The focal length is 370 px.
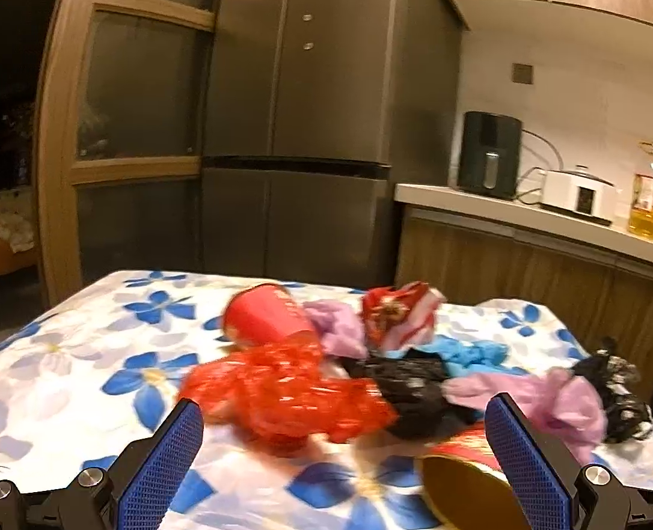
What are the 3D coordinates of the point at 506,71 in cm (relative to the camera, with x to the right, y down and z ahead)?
(71.9, -82.1, 122.4)

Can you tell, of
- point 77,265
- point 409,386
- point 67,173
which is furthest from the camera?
point 77,265

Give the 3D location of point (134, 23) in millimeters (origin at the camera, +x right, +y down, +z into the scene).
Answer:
(-662, -849, 924)

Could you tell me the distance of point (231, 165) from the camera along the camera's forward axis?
1185mm

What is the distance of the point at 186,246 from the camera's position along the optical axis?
138.9 centimetres

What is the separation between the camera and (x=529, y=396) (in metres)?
0.18

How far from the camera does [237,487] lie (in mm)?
181

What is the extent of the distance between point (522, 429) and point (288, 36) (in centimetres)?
116.0

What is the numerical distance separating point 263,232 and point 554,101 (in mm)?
1225

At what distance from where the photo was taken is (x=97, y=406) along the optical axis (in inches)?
8.91

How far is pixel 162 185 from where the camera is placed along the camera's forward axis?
123.2 centimetres

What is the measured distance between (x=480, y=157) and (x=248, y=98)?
0.78 metres

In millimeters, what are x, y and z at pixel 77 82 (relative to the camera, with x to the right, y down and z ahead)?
(-750, -570, 811)

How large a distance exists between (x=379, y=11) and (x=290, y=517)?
3.422ft

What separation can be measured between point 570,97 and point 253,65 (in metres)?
1.19

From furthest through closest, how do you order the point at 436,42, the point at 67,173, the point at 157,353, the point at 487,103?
the point at 487,103
the point at 436,42
the point at 67,173
the point at 157,353

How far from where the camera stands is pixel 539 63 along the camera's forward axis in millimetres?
1138

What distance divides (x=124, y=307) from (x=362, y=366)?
31.8 centimetres

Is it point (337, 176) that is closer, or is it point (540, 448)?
point (540, 448)

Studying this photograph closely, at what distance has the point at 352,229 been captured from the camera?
96.9cm

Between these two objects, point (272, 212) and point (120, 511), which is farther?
point (272, 212)

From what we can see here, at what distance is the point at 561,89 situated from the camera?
111.6 centimetres

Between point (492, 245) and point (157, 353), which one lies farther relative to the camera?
point (492, 245)
